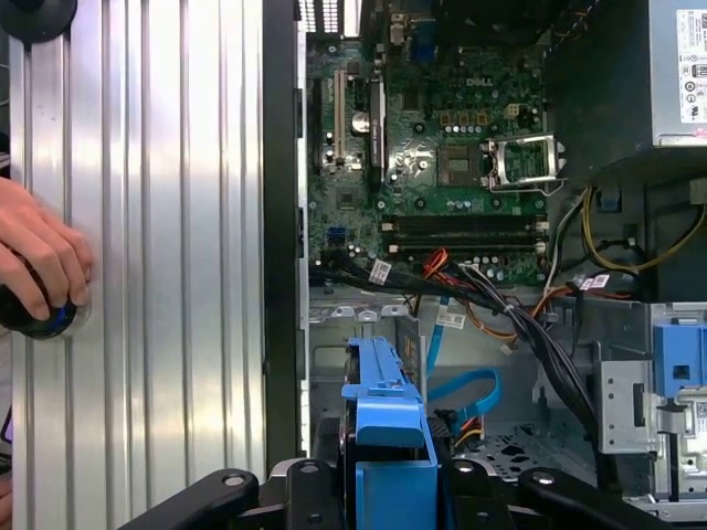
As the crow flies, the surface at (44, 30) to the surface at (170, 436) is 43.1 cm.
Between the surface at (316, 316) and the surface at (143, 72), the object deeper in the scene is the surface at (143, 72).
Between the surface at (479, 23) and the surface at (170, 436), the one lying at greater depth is the surface at (170, 436).
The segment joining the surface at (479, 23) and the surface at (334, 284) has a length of 26.5 cm.
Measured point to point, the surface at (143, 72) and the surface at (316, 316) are 33.1 cm apart.
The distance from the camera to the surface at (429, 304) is 44.1 cm.
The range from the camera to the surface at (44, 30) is 44.0 cm.
